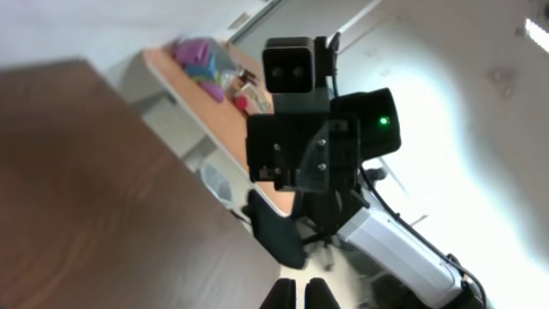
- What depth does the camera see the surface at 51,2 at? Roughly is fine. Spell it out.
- Seventy-three centimetres.
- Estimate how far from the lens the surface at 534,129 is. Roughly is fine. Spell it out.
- Three hundred thirteen centimetres.
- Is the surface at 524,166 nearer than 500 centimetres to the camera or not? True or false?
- True.
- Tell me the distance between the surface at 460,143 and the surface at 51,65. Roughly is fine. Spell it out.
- Three hundred twenty-nine centimetres.
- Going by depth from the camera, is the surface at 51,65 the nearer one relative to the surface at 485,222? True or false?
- True.
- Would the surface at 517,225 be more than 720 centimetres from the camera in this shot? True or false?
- False.
